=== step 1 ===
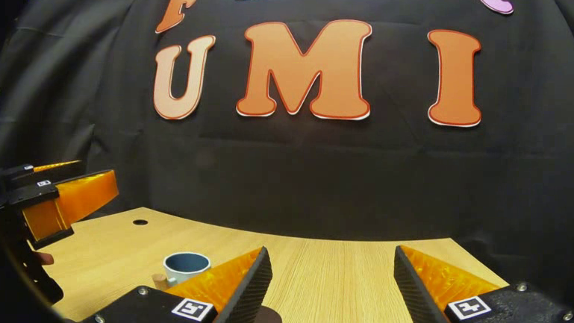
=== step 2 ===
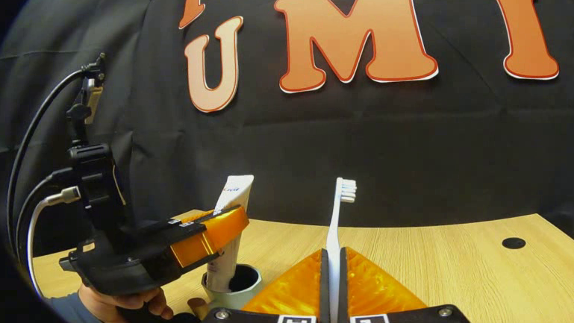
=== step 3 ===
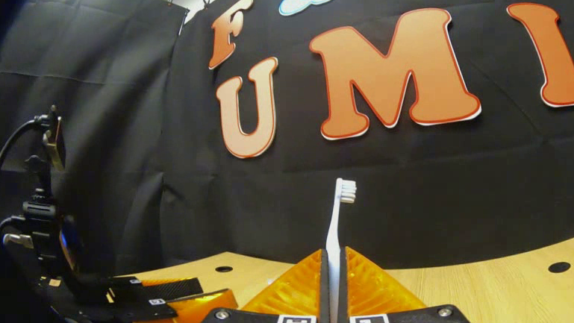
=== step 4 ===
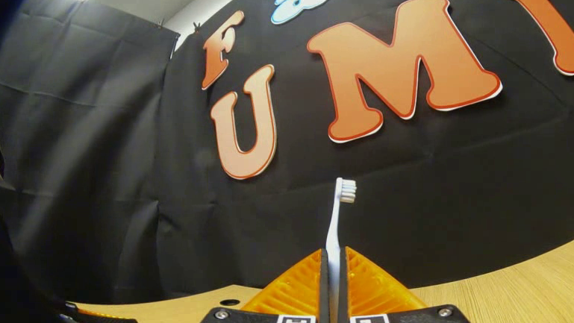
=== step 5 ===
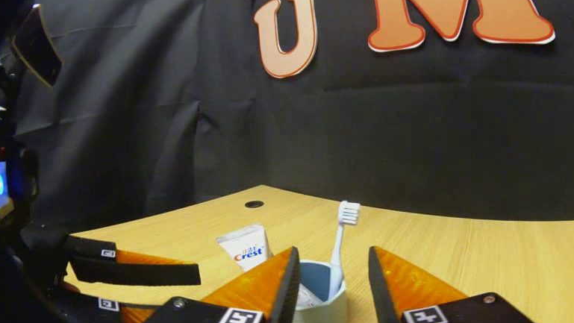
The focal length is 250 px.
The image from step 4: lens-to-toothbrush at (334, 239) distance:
14.9 centimetres
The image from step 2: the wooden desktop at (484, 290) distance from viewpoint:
20.2 centimetres
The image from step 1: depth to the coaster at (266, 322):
28.9 centimetres
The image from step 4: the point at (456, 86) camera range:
32.7 centimetres
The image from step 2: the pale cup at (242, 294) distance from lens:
24.5 centimetres
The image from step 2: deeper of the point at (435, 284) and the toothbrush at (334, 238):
the point at (435, 284)
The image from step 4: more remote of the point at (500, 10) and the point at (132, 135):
the point at (132, 135)
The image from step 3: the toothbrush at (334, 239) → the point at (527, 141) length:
45.6 centimetres
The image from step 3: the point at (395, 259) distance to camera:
47.5 centimetres
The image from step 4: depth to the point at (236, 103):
70.2 centimetres
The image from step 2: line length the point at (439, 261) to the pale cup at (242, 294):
32.7 centimetres
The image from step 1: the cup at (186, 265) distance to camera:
33.0 centimetres
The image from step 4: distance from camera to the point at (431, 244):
35.5 centimetres
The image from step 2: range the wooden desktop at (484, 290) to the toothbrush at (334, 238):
28.8 centimetres
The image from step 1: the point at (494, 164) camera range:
45.5 centimetres
